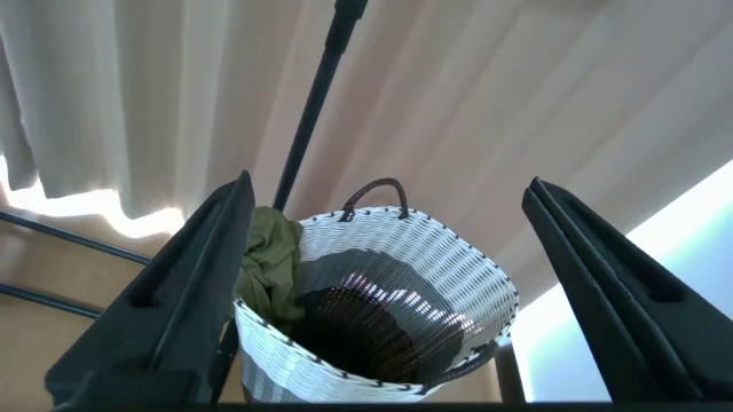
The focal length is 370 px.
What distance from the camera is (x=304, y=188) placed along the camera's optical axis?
0.912 m

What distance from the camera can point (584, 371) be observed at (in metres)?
0.875

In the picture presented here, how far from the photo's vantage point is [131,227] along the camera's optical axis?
3.018 ft

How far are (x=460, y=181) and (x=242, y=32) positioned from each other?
57.5 cm

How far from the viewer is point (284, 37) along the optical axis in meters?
0.658

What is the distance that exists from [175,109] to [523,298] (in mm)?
1009

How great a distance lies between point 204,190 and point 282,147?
0.253m

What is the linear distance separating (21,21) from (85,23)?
11.4 cm

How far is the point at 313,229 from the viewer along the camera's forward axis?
0.653 metres

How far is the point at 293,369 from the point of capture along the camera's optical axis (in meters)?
0.474

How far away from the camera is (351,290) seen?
908mm

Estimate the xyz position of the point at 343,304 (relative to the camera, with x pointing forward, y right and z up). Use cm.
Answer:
(91.6, -5.0, -24.3)

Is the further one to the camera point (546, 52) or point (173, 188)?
point (173, 188)

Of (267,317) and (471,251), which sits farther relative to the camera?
(471,251)

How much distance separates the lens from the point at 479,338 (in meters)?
0.709

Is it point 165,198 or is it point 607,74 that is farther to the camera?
point 165,198

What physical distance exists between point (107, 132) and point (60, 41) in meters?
0.200

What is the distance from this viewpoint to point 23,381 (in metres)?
0.665

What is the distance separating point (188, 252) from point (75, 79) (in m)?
0.799

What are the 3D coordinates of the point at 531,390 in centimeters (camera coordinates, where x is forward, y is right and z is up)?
(100.3, 46.1, -50.4)

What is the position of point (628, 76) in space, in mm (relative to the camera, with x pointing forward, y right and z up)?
(687, 498, 245)
